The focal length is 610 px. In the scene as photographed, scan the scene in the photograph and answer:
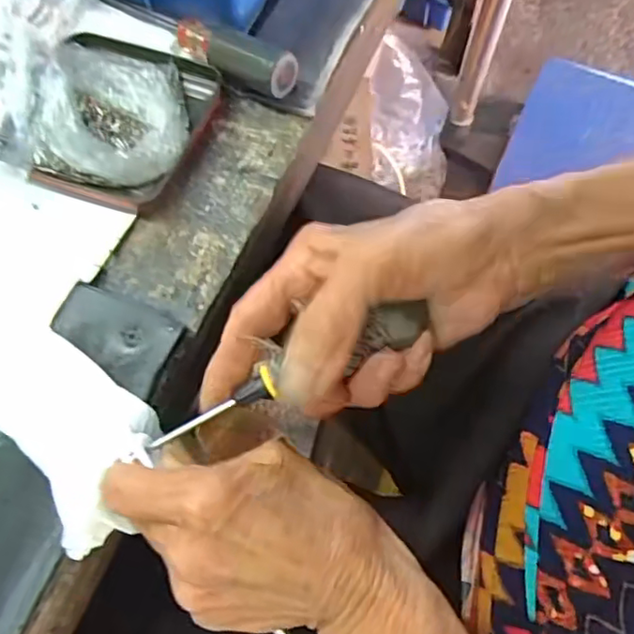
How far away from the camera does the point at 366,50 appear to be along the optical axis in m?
0.403

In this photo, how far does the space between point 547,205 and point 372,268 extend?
81 millimetres

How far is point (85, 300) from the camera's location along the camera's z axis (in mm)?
281

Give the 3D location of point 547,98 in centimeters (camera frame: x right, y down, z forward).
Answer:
(38.5, -36.6, 102.2)

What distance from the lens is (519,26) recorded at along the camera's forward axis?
53.93 inches

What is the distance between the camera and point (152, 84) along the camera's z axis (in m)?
0.320

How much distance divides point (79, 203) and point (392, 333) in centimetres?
18.3

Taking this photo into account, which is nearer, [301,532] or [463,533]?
[301,532]

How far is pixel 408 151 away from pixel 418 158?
0.89 inches

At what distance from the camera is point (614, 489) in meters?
0.238

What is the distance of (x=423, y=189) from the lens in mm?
1119

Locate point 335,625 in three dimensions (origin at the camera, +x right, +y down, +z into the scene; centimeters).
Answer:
(0.7, 11.5, 22.9)

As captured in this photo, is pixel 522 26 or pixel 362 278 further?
pixel 522 26

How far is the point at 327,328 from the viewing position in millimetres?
207

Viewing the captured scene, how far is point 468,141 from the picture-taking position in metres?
1.142

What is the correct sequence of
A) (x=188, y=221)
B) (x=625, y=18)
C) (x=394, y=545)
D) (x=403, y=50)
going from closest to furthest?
(x=394, y=545)
(x=188, y=221)
(x=403, y=50)
(x=625, y=18)

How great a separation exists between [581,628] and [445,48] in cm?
123.5

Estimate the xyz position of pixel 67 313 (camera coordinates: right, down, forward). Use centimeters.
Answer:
(-11.3, -0.1, 27.7)

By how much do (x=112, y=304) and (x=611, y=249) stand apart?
218mm

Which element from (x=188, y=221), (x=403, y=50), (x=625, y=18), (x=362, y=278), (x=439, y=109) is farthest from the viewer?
(x=625, y=18)

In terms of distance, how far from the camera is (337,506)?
9.06 inches

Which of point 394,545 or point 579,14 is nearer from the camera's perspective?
point 394,545

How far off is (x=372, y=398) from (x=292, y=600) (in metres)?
0.080
